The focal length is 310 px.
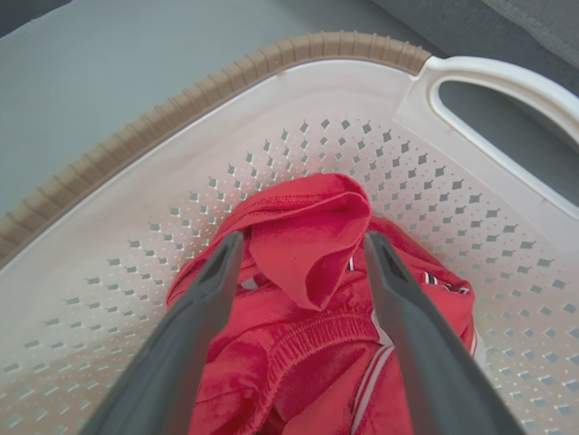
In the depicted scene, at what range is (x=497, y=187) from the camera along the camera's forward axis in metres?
0.17

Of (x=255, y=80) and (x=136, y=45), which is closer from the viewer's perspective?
(x=255, y=80)

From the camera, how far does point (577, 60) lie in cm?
20.3

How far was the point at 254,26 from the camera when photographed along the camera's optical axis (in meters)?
0.36

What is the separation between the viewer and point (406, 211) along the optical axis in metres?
0.23

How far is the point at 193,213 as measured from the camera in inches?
7.25

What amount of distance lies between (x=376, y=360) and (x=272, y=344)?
0.06m

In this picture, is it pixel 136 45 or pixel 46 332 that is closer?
pixel 46 332

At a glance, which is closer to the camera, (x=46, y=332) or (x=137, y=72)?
(x=46, y=332)

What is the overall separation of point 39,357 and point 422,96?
0.791 ft

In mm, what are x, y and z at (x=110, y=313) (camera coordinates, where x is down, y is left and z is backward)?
(56, 103, -175)

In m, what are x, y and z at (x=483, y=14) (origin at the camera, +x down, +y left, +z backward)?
(-0.162, -0.154, -0.232)

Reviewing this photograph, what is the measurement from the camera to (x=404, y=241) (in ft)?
0.78

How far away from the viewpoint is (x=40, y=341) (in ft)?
0.47

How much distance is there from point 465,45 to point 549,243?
201mm

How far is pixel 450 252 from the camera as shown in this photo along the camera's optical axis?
218 millimetres

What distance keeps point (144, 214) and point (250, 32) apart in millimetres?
293

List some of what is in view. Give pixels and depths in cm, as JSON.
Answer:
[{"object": "clothing", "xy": [301, 269], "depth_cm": 16.7}]
